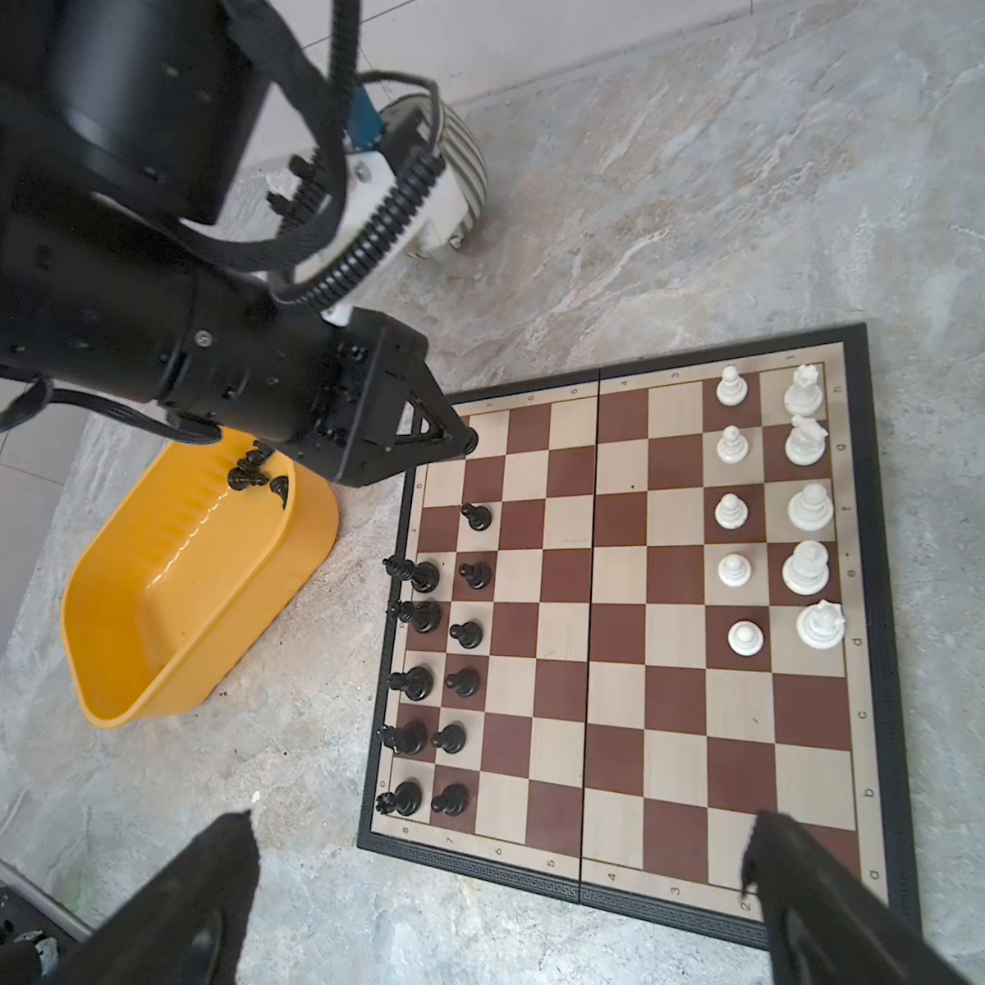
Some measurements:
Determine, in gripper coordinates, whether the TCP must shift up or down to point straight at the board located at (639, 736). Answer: Down.
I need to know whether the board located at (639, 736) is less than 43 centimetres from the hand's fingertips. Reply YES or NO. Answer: YES.
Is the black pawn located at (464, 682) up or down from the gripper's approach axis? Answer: Down.
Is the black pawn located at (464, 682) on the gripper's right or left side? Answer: Left.
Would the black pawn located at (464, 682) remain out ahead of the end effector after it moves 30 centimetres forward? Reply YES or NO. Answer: NO.
